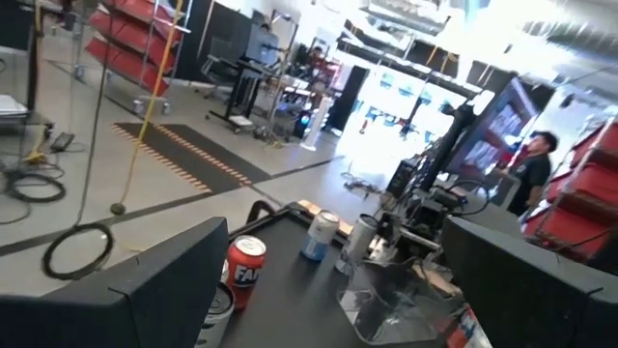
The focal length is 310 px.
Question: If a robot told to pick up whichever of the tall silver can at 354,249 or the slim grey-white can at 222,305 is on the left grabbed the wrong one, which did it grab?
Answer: the tall silver can

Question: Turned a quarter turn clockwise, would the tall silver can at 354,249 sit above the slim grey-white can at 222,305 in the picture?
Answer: no

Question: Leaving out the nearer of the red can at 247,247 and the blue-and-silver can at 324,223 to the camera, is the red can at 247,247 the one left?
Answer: no

